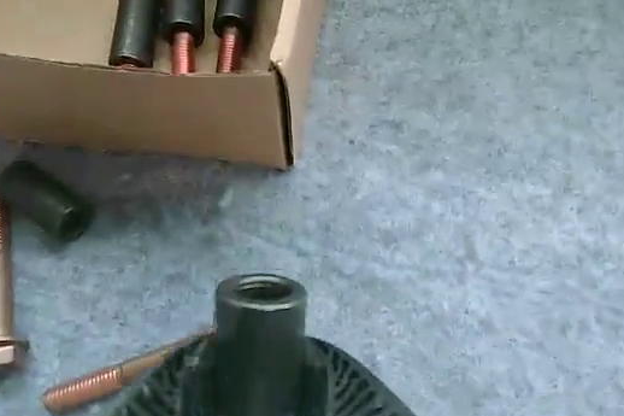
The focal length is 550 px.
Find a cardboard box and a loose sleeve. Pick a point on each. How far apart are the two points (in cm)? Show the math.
Cardboard box: at (111, 111), depth ≈ 19.4 cm
Loose sleeve: at (43, 200), depth ≈ 20.6 cm
Gap across the image ≈ 4.3 cm
Depth gap = 20.6 − 19.4 = 1.2 cm
Straight-line distance = √(gap across the image² + depth gap²) = √(4.3² + 1.2²) = 4.5 cm
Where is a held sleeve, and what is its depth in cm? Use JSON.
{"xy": [257, 324], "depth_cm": 10.9}
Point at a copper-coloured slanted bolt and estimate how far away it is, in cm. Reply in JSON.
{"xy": [111, 379], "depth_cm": 19.2}
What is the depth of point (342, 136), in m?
0.23
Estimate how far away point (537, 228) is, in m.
0.21
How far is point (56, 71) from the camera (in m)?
0.17
